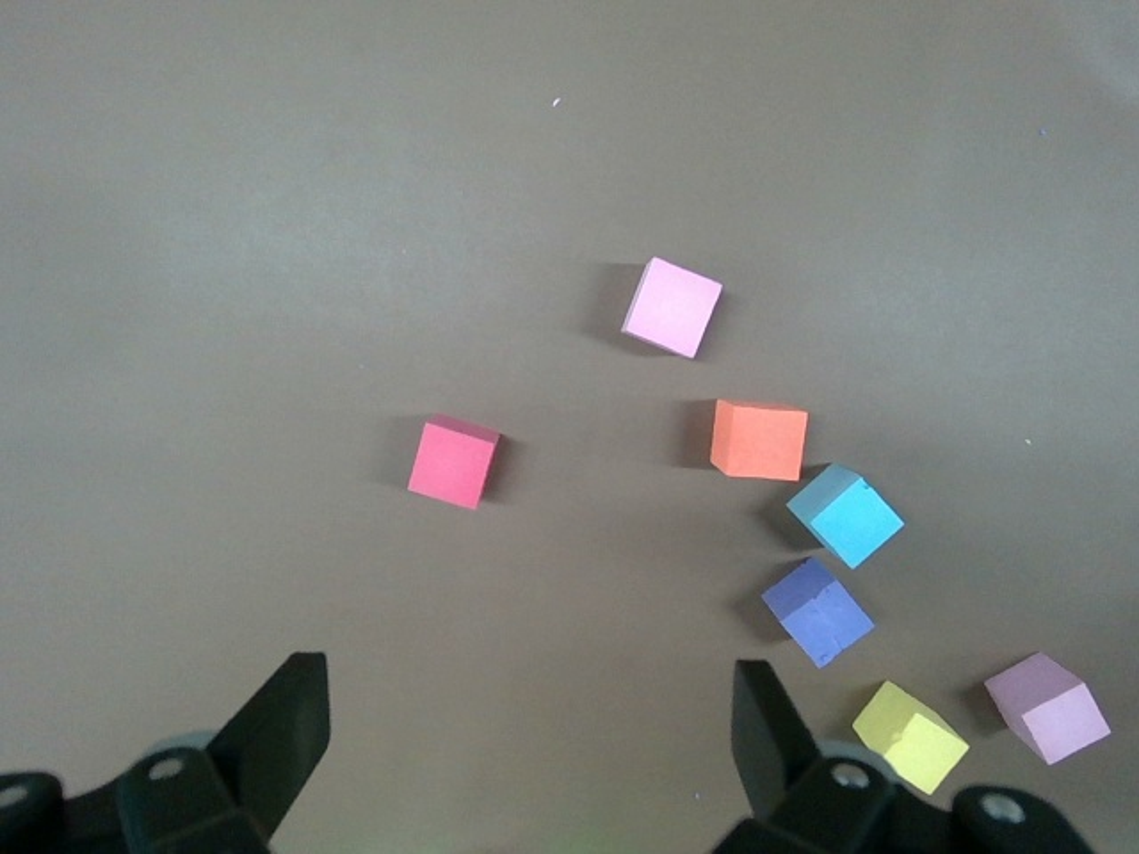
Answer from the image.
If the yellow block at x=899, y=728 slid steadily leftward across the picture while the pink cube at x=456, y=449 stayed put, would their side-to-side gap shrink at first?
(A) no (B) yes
(B) yes
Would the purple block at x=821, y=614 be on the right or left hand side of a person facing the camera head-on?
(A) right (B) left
(B) left
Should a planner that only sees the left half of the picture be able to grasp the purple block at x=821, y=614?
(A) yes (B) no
(B) no
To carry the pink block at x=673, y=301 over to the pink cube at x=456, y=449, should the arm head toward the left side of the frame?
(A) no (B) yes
(B) yes
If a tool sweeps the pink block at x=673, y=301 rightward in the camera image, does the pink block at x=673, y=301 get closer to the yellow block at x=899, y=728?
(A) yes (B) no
(A) yes
